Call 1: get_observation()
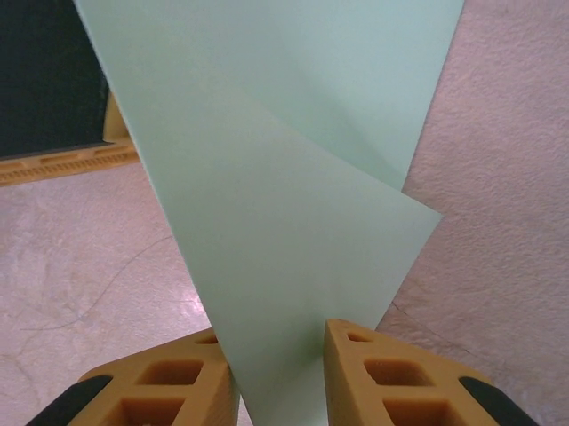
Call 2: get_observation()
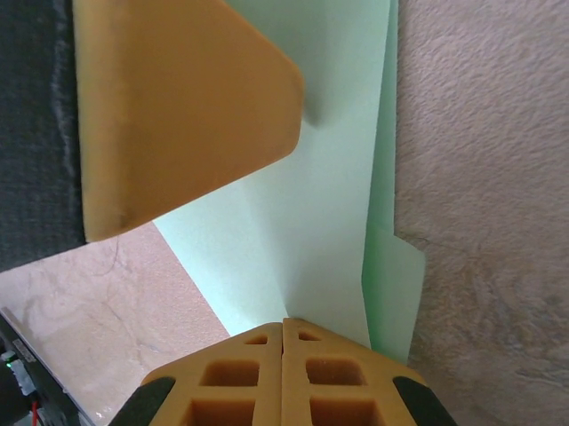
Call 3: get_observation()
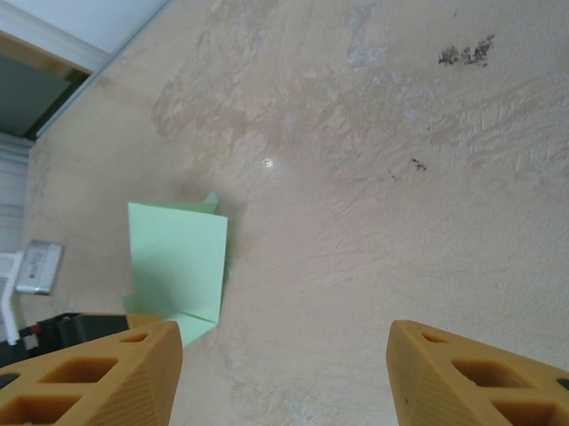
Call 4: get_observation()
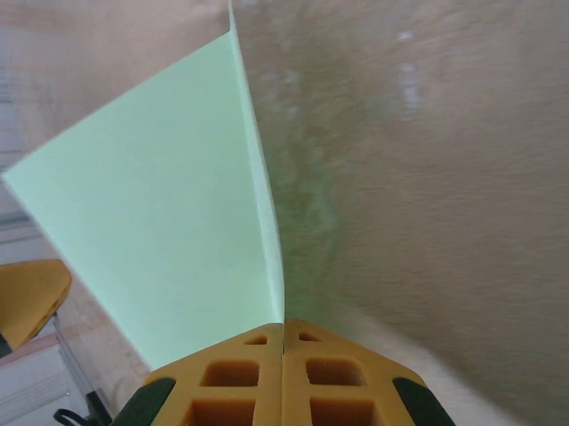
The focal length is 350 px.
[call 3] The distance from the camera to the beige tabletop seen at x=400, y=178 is 232 mm.
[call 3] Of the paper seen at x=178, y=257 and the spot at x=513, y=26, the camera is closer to the spot at x=513, y=26.
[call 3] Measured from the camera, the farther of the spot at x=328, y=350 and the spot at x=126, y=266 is the spot at x=126, y=266.
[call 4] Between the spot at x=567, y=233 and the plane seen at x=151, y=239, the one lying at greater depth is the plane seen at x=151, y=239.
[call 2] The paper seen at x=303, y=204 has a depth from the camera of 80 mm.
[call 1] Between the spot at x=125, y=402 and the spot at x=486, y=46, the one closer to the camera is the spot at x=125, y=402.
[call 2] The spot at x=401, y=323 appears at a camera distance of 75 mm.
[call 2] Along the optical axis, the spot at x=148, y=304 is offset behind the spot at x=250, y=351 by 76 mm.
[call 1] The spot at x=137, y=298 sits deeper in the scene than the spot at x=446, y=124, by 32 mm.
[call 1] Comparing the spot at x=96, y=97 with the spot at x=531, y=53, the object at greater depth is the spot at x=531, y=53.
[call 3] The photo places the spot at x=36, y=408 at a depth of 60 mm.
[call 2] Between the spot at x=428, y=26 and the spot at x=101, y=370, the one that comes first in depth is the spot at x=428, y=26.
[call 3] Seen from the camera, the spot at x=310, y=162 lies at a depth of 280 mm.
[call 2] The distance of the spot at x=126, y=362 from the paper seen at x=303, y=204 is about 167 mm.
